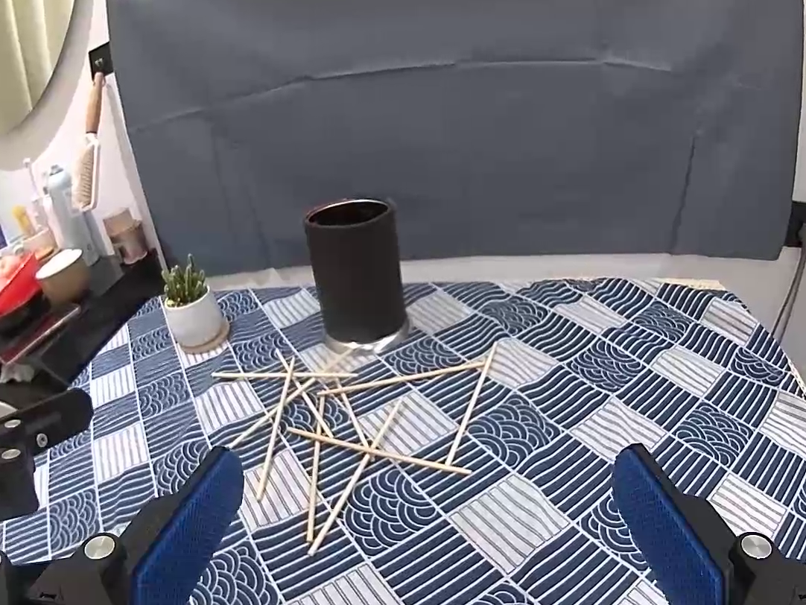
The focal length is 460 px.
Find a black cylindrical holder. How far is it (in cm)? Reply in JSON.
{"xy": [354, 234], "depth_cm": 47.8}
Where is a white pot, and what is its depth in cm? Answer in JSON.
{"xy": [193, 325], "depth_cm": 56.2}
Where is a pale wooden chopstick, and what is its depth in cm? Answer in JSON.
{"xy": [387, 422], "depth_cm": 44.6}
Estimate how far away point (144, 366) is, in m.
0.563
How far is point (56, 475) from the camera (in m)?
0.385
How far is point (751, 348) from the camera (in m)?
0.468
